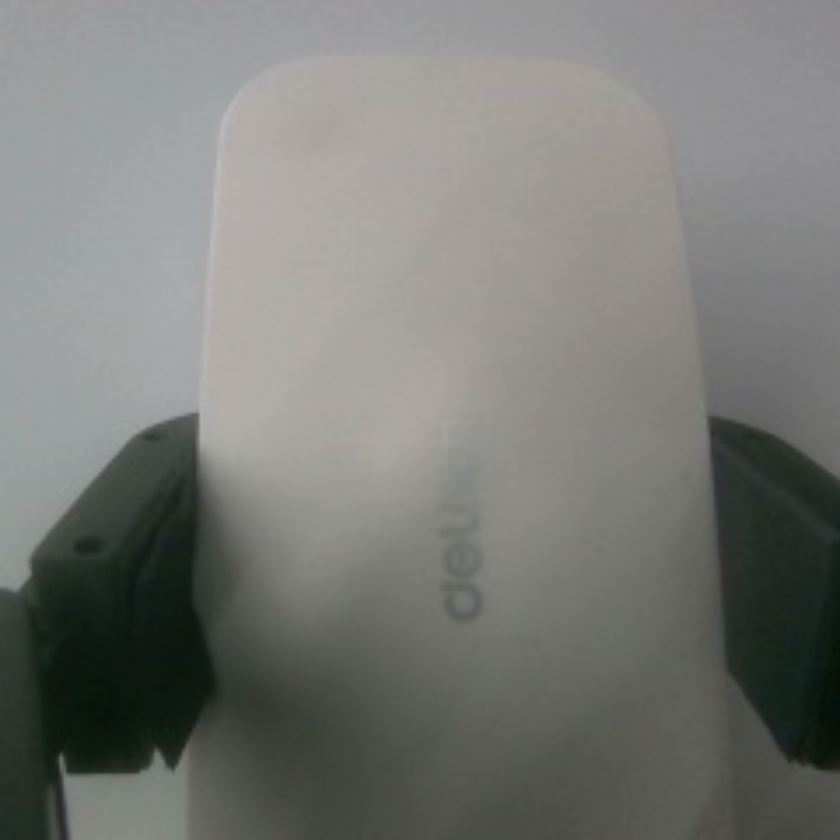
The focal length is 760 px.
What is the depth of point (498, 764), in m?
0.080
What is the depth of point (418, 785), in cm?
8.0
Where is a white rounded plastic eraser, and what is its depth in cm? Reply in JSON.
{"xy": [460, 579], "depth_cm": 8.5}
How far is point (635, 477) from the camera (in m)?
0.088
